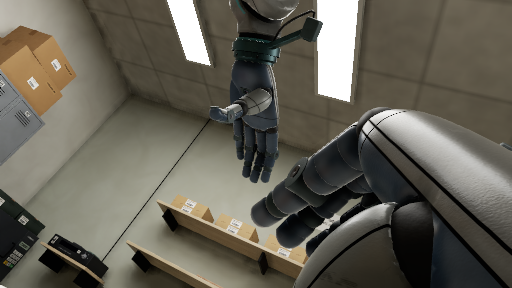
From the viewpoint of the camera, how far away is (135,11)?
3.225 m

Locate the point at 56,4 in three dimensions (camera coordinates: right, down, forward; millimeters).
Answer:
(-1691, -1182, 3263)

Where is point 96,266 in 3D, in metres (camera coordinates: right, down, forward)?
(-1.199, 0.921, 2.894)

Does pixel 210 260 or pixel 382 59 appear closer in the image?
pixel 382 59

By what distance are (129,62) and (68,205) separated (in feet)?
4.906

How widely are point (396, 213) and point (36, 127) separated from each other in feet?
10.896

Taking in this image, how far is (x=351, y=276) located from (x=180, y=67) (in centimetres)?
358.7

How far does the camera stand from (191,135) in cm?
384.8

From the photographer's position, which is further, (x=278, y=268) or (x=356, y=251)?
(x=278, y=268)

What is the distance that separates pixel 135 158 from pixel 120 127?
1.638 feet

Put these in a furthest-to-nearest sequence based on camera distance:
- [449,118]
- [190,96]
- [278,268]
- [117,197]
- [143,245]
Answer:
[190,96]
[117,197]
[143,245]
[278,268]
[449,118]

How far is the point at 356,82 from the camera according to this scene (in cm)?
262.2

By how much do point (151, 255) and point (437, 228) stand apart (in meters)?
2.910

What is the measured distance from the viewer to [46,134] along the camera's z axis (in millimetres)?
3551

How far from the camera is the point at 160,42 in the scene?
133.11 inches

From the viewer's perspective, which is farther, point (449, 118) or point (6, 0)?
point (6, 0)

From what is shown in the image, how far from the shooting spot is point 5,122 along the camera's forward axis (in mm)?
2707

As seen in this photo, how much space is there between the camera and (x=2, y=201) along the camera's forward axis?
9.513 feet

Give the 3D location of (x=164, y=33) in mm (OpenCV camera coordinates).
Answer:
(-775, -936, 3259)

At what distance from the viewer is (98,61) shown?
382.7 cm

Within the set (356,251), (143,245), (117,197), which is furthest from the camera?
(117,197)

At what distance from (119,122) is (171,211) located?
1511mm

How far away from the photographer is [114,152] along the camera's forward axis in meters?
3.838
